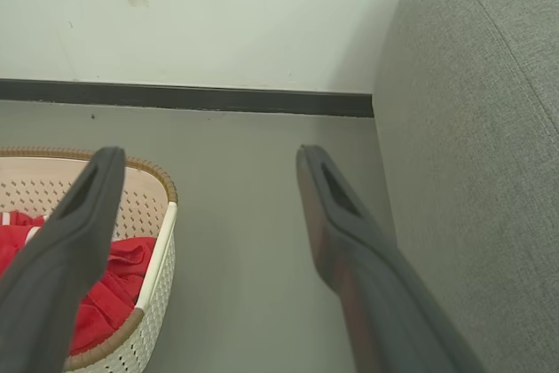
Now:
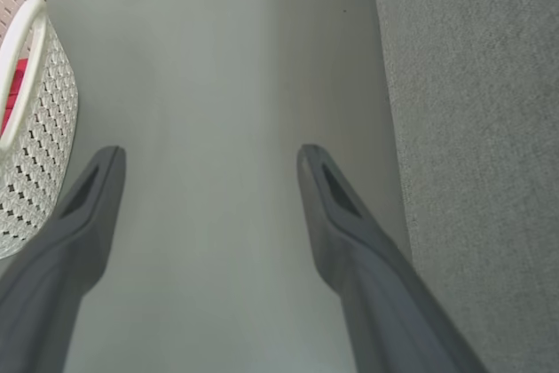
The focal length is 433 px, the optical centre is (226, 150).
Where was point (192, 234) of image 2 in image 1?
out of view
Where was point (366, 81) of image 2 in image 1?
hidden
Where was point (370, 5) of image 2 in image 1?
[391, 212]
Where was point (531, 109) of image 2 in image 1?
[470, 309]
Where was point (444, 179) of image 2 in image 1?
hidden
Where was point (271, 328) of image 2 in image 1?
out of view
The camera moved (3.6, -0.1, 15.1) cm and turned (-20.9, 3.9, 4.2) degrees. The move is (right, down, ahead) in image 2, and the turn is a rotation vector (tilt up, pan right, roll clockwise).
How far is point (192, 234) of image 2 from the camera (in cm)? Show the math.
In image 1: out of view, so can't triangulate
Depth by eye ≈ 35.8 cm
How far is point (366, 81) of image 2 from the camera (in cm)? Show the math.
In image 1: hidden, so can't triangulate
Depth by eye ≈ 39.9 cm
